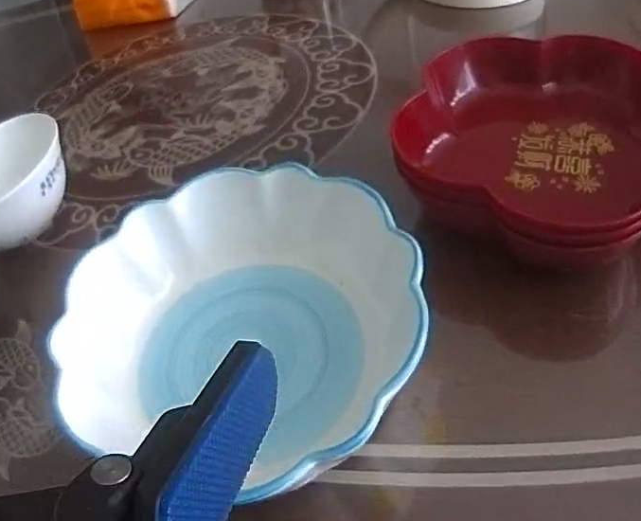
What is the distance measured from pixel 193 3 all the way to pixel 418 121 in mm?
437

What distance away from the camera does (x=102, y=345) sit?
0.910 feet

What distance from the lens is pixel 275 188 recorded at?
0.302 meters

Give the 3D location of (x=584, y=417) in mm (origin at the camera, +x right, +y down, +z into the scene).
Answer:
(110, 71, 228)

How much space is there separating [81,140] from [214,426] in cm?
43.5

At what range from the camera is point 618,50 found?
1.038 ft

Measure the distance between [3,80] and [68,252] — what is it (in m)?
0.379

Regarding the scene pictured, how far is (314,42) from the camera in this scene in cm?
50.4

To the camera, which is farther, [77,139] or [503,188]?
[77,139]

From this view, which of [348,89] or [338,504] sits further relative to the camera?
[348,89]

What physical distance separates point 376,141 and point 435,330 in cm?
15.7

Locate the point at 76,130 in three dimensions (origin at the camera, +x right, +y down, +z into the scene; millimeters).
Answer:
(-224, -107, 485)

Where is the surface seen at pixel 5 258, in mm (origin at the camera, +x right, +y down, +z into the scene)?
(-234, 5, 385)

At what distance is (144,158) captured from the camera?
1.407ft

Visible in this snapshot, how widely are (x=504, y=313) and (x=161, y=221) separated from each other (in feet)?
0.600

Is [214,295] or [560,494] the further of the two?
[214,295]

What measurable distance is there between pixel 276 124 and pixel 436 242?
0.170m

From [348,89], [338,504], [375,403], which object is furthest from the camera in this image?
[348,89]

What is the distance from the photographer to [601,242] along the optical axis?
23.6 cm

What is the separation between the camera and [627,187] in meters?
0.283

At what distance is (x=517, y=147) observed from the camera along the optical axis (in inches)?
12.66

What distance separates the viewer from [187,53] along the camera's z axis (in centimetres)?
54.0

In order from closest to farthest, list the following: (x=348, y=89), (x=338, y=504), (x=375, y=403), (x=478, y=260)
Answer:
(x=375, y=403), (x=338, y=504), (x=478, y=260), (x=348, y=89)
